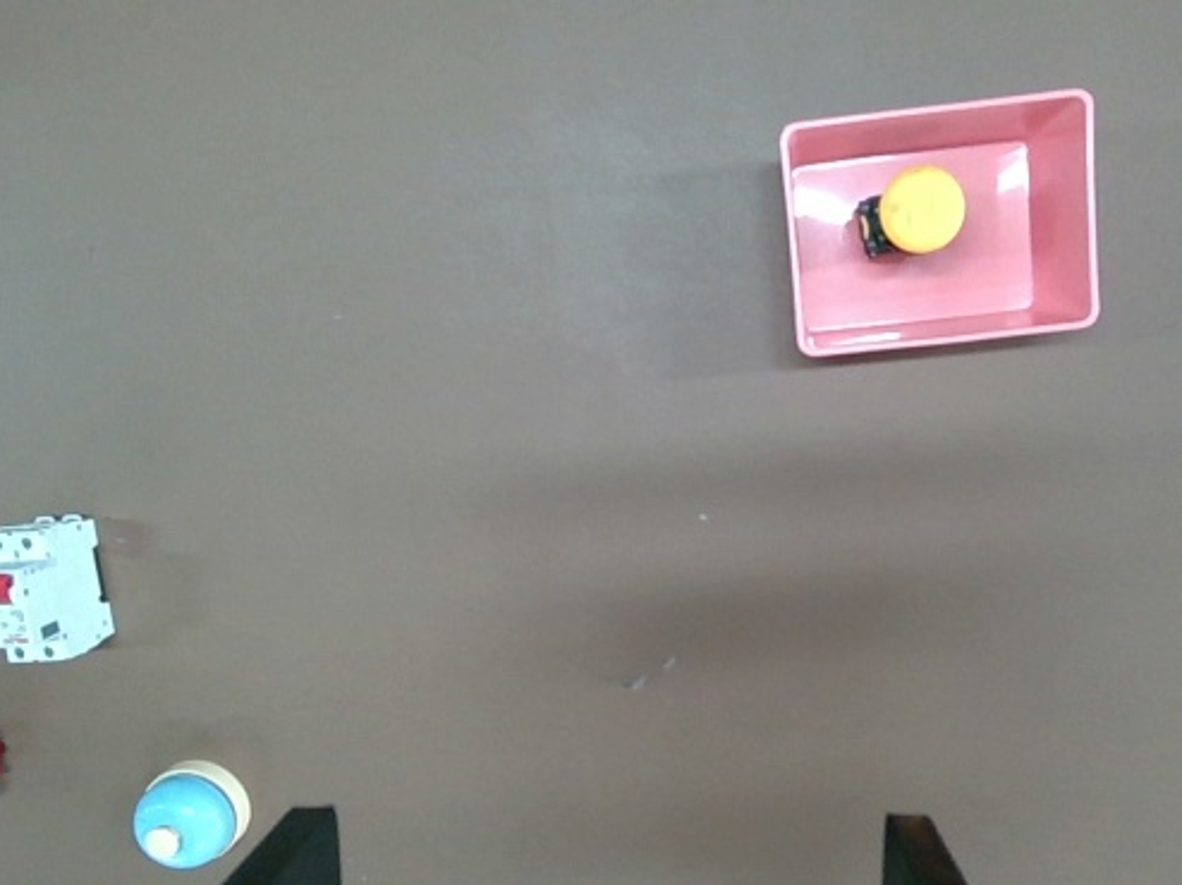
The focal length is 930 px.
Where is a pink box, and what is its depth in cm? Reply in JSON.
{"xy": [1018, 276], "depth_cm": 50.5}
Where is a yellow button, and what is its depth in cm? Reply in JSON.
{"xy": [922, 209], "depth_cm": 42.2}
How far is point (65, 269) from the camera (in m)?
0.525
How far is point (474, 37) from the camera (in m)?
0.493
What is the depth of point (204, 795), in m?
0.562
